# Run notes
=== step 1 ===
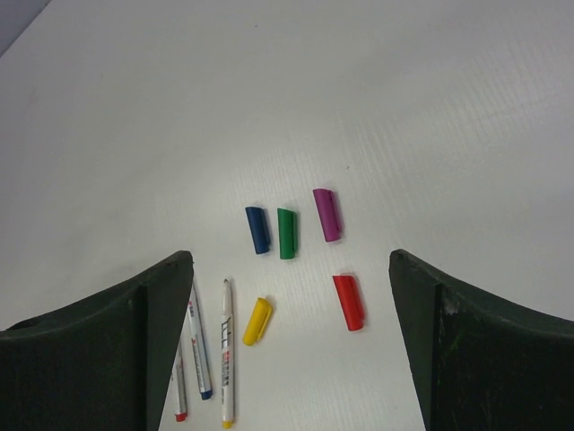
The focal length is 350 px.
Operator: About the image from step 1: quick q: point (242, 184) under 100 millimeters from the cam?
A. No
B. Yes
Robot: A
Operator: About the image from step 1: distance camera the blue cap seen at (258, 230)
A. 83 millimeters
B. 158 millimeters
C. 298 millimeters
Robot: C
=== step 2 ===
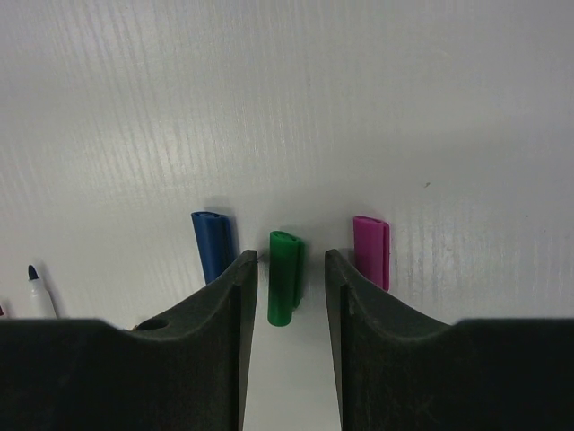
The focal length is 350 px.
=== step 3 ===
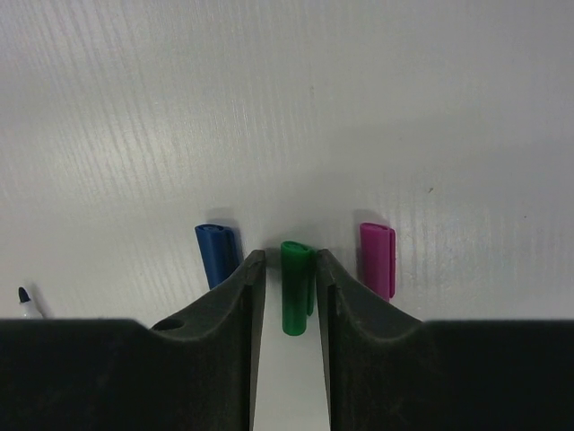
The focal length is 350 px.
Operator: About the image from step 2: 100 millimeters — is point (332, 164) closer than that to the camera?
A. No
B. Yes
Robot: A
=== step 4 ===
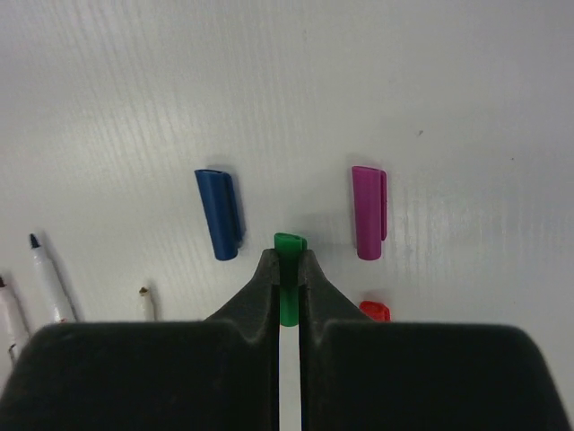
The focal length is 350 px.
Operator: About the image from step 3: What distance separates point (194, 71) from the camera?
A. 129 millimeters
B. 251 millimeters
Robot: A
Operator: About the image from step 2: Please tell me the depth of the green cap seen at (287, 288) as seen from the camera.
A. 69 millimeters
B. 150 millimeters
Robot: B
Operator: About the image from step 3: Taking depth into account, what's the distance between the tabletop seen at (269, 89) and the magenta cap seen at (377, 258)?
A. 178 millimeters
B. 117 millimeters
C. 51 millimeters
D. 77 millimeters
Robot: D
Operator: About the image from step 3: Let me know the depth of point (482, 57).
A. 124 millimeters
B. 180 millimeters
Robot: A
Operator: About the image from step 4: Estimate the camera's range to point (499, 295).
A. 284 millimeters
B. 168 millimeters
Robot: B
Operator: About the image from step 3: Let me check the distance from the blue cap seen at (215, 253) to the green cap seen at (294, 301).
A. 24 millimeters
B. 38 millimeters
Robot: B
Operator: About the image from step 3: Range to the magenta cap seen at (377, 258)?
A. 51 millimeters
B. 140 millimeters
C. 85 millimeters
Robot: B
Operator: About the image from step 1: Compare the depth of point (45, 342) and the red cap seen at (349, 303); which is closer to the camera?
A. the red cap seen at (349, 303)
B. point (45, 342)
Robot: B
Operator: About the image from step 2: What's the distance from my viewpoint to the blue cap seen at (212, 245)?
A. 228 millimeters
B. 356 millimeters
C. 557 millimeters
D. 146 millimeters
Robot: D
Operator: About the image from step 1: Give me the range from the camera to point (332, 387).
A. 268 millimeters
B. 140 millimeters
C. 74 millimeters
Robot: A
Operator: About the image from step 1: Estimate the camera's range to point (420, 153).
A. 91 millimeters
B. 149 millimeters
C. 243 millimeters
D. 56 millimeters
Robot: C
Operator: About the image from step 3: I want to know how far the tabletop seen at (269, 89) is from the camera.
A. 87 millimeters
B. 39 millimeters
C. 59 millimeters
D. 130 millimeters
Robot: D
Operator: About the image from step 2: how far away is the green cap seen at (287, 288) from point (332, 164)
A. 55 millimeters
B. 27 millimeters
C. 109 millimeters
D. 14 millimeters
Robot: A
